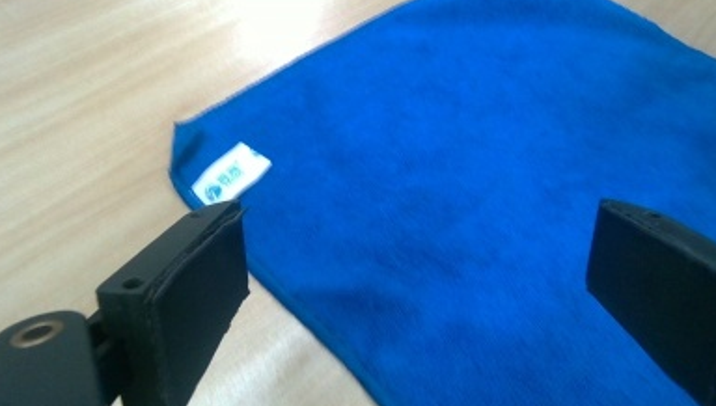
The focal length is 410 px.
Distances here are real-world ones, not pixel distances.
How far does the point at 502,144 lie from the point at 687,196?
0.097 meters

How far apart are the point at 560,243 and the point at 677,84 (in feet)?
0.495

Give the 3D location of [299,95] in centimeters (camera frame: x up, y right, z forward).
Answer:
(5.8, -3.2, 22.0)

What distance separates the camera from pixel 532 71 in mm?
238

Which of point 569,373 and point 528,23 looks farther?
point 528,23

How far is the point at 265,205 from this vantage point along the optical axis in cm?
18.5

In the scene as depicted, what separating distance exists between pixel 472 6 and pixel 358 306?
0.714 feet

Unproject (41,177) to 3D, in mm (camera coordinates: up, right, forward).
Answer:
(12, -144, 189)

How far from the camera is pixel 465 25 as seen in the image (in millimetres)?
257

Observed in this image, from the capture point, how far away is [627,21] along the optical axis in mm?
267

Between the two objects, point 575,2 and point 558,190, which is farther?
point 575,2

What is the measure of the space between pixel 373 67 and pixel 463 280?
133 mm

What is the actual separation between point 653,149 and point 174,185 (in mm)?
248

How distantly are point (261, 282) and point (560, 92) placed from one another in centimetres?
19.6

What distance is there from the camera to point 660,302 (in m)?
0.074

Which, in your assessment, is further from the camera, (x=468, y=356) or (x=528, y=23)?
(x=528, y=23)

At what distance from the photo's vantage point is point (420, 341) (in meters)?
0.159

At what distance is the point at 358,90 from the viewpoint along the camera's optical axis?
22.4 cm

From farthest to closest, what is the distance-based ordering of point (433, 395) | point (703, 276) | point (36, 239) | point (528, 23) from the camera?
point (528, 23), point (36, 239), point (433, 395), point (703, 276)

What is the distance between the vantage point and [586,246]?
0.591 ft

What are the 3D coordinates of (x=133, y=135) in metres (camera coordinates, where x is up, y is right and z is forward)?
(0.034, -0.111, 0.204)

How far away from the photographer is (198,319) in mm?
77

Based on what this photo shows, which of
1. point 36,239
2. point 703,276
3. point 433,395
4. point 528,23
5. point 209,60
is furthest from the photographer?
point 528,23
